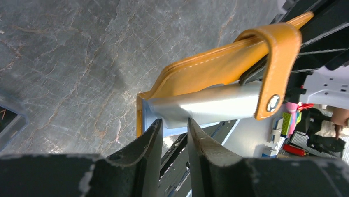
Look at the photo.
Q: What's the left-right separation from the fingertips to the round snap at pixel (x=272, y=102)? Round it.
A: About 5 cm to the right.
